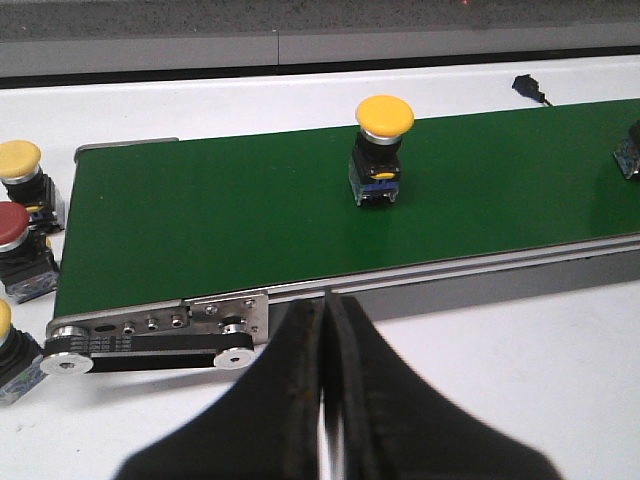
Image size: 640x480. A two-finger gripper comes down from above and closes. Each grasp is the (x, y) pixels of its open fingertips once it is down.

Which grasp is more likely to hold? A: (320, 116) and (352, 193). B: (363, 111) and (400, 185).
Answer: B

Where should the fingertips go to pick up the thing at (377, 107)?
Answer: [[336, 139], [422, 154]]

